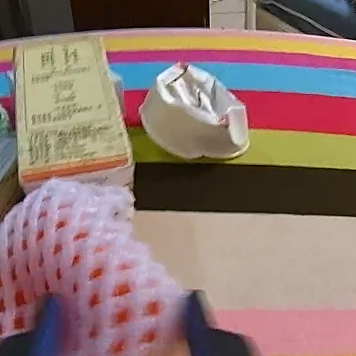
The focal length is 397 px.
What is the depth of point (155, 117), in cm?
24.0
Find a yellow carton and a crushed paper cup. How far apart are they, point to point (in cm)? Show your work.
Yellow carton: pixel (66, 112), depth ≈ 18.7 cm
Crushed paper cup: pixel (194, 119), depth ≈ 22.4 cm
Gap across the image ≈ 6.9 cm
Depth gap = 22.4 − 18.7 = 3.7 cm
Straight-line distance = √(gap across the image² + depth gap²) = √(6.9² + 3.7²) = 7.8 cm
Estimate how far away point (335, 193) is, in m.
0.21
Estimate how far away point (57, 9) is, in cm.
145.2
